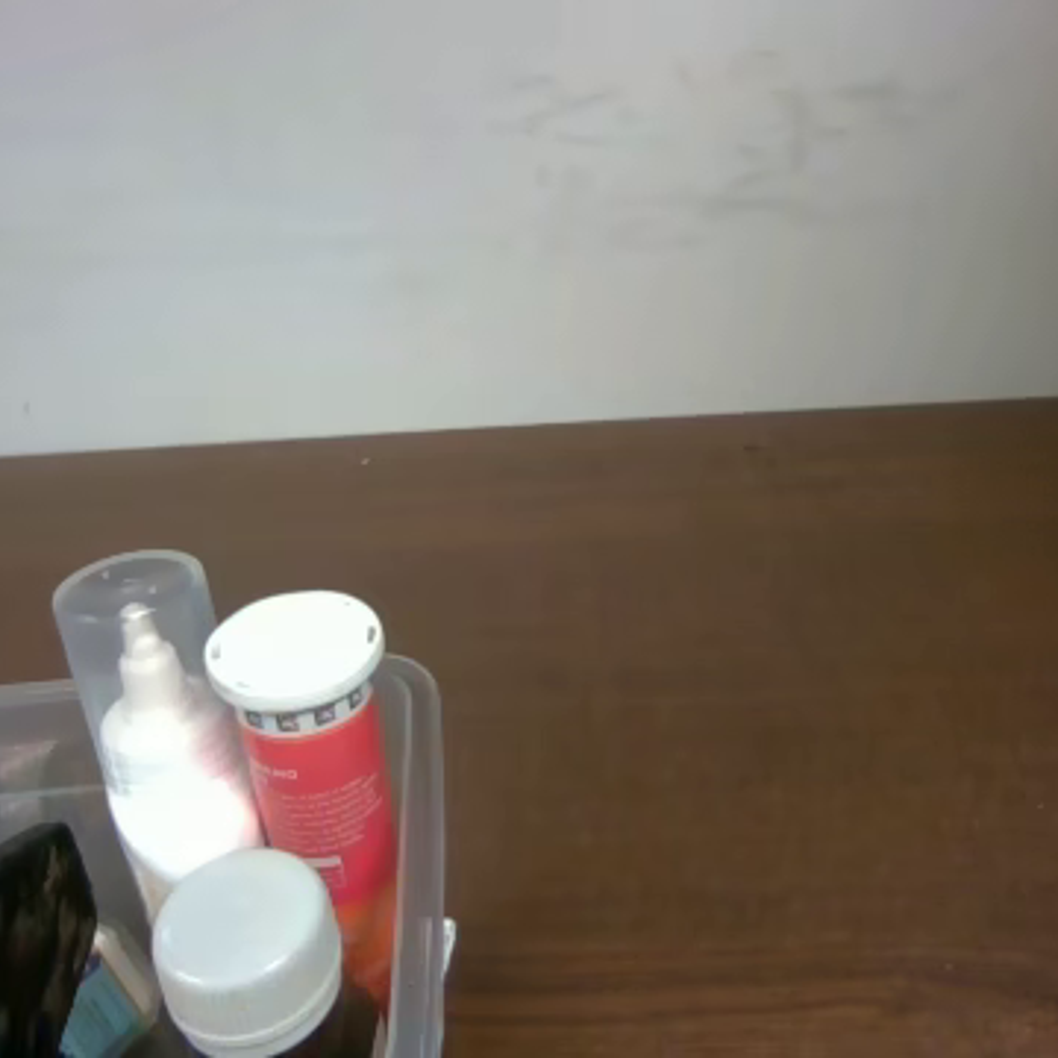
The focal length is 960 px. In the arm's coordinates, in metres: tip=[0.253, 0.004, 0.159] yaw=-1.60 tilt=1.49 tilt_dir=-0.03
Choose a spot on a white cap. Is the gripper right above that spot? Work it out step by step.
White cap: at (245, 944)
Spot straight below the gripper: below the image
Error right in the image ≈ -0.053 m
Error up in the image ≈ 0.036 m
Image right, in the arm's axes = (cos(yaw), sin(yaw)) = (cos(-1.60), sin(-1.60)) = (-0.029, -1.000)
Image up, in the arm's axes = (-sin(yaw), cos(yaw)) = (1.000, -0.029)
Move = error right × image right + error up × image up = -0.053 × (-0.029, -1.000) + 0.036 × (1.000, -0.029) = (0.038, 0.052) m
New position = tip + move = (0.253, 0.004) + (0.038, 0.052) = (0.291, 0.056) m
Distance to move = √(0.038² + 0.052²) = 0.064 m
Lined up (within 0.02 m)? 0.064 ≥ 0.02, so no
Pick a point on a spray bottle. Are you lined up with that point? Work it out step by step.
Spray bottle: at (154, 733)
Spot straight below the gripper: below the image
Error right in the image ≈ -0.085 m
Error up in the image ≈ 0.085 m
Image right, in the arm's axes = (cos(yaw), sin(yaw)) = (cos(-1.60), sin(-1.60)) = (-0.029, -1.000)
Image up, in the arm's axes = (-sin(yaw), cos(yaw)) = (1.000, -0.029)
Move = error right × image right + error up × image up = -0.085 × (-0.029, -1.000) + 0.085 × (1.000, -0.029) = (0.087, 0.083) m
New position = tip + move = (0.253, 0.004) + (0.087, 0.083) = (0.340, 0.087) m
Distance to move = √(0.087² + 0.083²) = 0.120 m
Lined up (within 0.02 m)? 0.120 ≥ 0.02, so no
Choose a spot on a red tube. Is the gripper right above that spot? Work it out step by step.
Red tube: at (310, 794)
Spot straight below the gripper: below the image
Error right in the image ≈ -0.050 m
Error up in the image ≈ 0.072 m
Image right, in the arm's axes = (cos(yaw), sin(yaw)) = (cos(-1.60), sin(-1.60)) = (-0.029, -1.000)
Image up, in the arm's axes = (-sin(yaw), cos(yaw)) = (1.000, -0.029)
Move = error right × image right + error up × image up = -0.050 × (-0.029, -1.000) + 0.072 × (1.000, -0.029) = (0.073, 0.048) m
New position = tip + move = (0.253, 0.004) + (0.073, 0.048) = (0.326, 0.052) m
Distance to move = √(0.073² + 0.048²) = 0.087 m
Lined up (within 0.02 m)? 0.087 ≥ 0.02, so no
